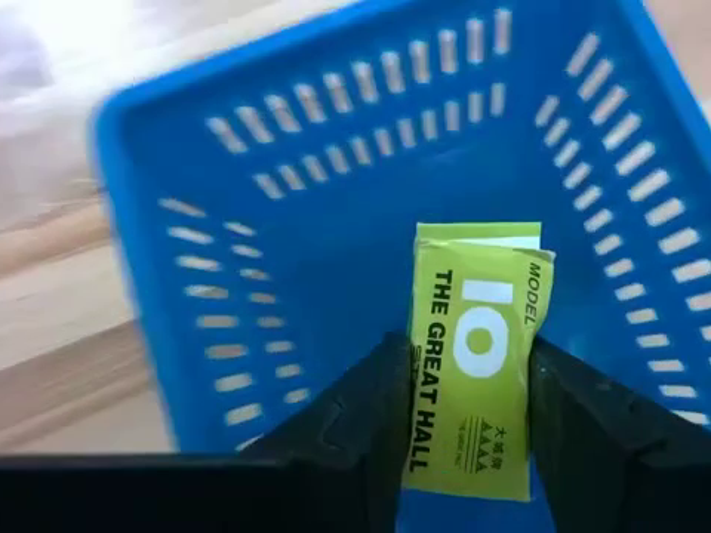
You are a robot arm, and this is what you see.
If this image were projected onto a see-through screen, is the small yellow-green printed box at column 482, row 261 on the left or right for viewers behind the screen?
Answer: left
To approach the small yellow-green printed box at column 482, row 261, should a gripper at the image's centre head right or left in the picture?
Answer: right
